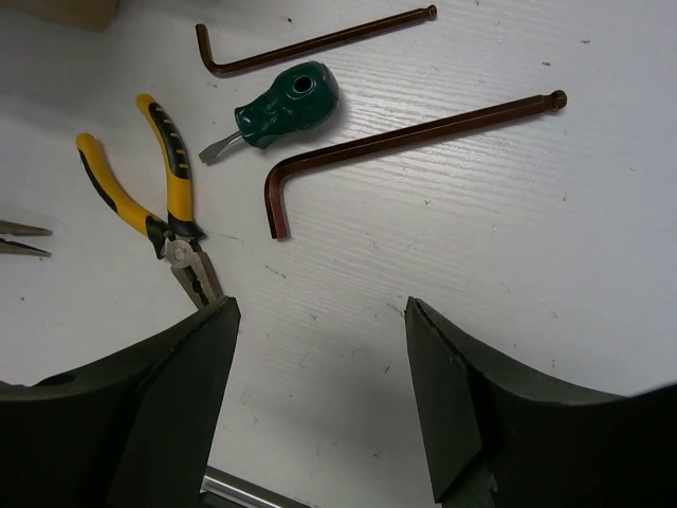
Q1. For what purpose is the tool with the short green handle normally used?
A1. It is normally used for tightening or loosening screws.

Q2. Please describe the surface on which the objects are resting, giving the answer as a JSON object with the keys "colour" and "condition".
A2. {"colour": "white", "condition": "marked with small dark scuffs and specks"}

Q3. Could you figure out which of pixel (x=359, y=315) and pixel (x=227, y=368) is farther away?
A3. pixel (x=359, y=315)

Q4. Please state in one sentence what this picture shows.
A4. The picture shows several hand tools, including two hex keys, a stubby green screwdriver and pliers with yellow and black handles, lying on a pale surface, with dark gripper fingers visible at the lower edge.

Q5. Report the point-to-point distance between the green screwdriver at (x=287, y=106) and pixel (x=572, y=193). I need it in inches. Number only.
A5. 6.5

